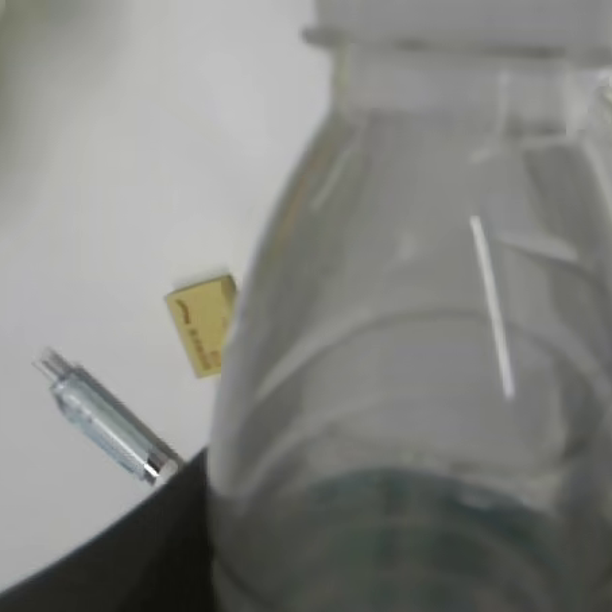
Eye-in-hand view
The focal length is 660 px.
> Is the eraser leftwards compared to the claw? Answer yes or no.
Yes.
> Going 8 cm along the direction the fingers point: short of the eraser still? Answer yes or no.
Yes.
